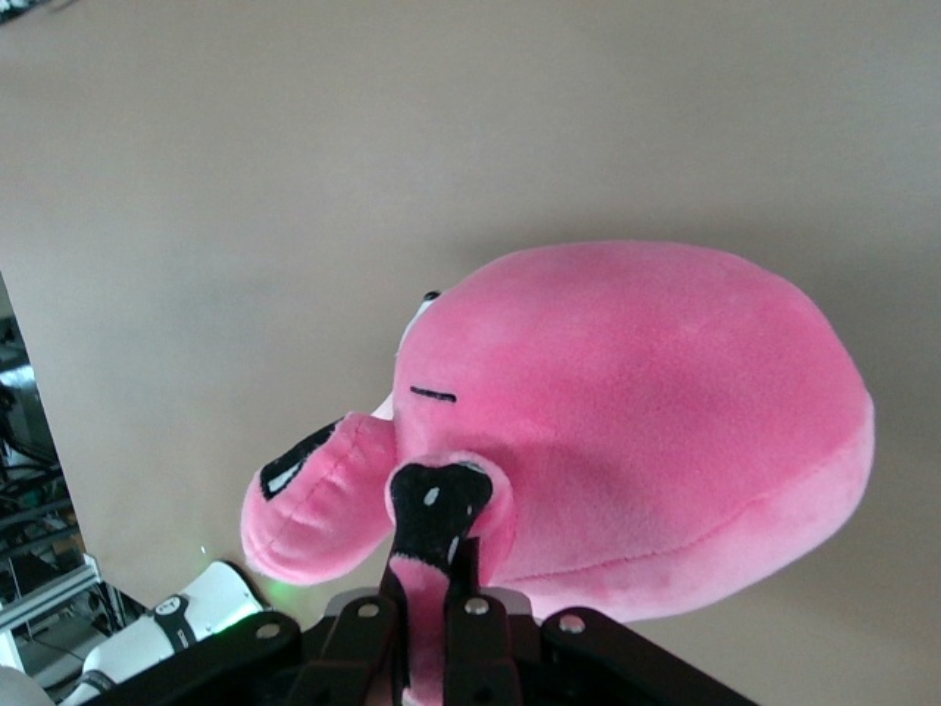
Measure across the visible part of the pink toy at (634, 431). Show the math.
Real size ≈ 17.4 cm
Endpoints: (347, 416), (872, 444)
Size in pixels = √((872 − 347)² + (444 − 416)²) = 526 px
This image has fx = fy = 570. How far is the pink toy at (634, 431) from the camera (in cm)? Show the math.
Distance = focal length × real size ÷ size in pixels = 570 × 17.4 ÷ 526 = 18.9 cm
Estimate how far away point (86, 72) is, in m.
0.87
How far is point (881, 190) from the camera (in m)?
0.39
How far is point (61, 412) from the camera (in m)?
1.29
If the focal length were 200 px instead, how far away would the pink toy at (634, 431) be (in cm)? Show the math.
Distance = focal length × real size ÷ size in pixels = 200 × 17.4 ÷ 526 = 6.6 cm
